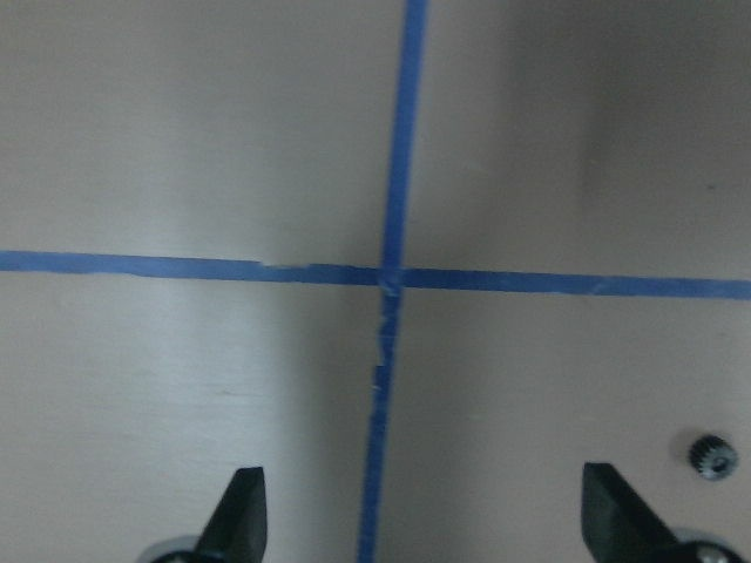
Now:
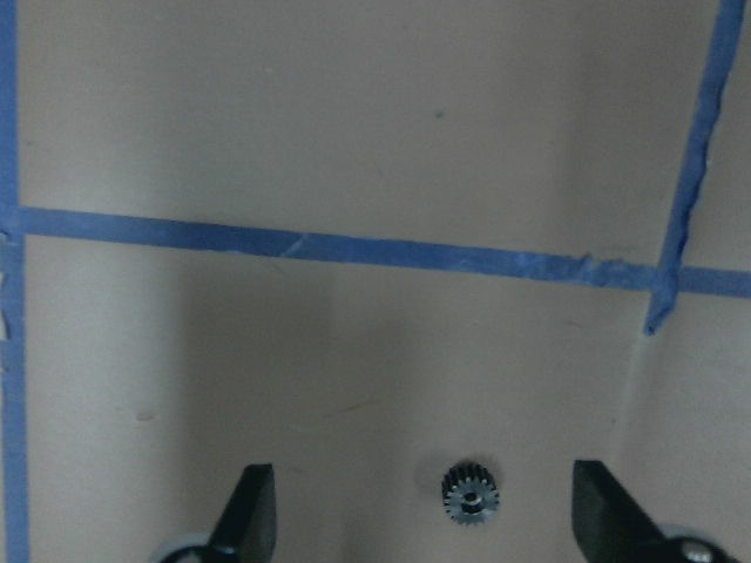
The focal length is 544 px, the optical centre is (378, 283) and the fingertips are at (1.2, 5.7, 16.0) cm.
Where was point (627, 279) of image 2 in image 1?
out of view
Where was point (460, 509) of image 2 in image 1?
[711, 469]
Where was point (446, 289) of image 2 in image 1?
[705, 311]
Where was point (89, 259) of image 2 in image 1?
[448, 303]
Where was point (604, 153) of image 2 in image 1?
out of view
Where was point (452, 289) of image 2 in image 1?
[709, 311]
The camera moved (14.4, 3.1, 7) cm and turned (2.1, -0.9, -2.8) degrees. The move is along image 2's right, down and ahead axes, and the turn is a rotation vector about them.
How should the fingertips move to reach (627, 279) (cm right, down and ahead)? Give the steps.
In image 1: out of view, so can't triangulate
Depth ≈ 20.3 cm
Right of the camera = (x − centre x) × depth / focal length = (627 − 378) × 20.3 / 544 = 9.3 cm
Down from the camera = (y − centre y) × depth / focal length = (279 − 283) × 20.3 / 544 = -0.1 cm
Offset = (right, down, depth) − fingertips = (9.3, -0.1, 20.3) − (1.2, 5.7, 16.0) = (8.1, -5.8, 4.3) cm
If I closed now, would that point be between the fingertips? no
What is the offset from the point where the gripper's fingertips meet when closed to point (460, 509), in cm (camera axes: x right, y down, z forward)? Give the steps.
In image 1: (711, 469)
Lens distortion: small
Corrected for the turn = (711, 469) rotated by (-2.1, 0.9, 2.8) degrees = (717, 510)
Shift in x = 717 − 460 = 257 px
Pixels from centre = 717 − 378 = 339 px
Depth = (focal length × move right − pixels from centre × move ahead) / shift = (544 × 14.4 − 339 × 7) / 257 = (7833.6 − 2373) / 257 = 5460.6 / 257 = 21.2 cm
Right of the camera = (x − centre x) × depth / focal length = (460 − 378) × 21.2 / 544 = 3.2 cm
Down from the camera = (y − centre y) × depth / focal length = (509 − 283) × 21.2 / 544 = 8.8 cm
Offset = (right, down, depth) − fingertips = (3.2, 8.8, 21.2) − (1.2, 5.7, 16.0) = (2.0, 3.1, 5.2) cm
If I closed now, would that point be between the fingertips? no
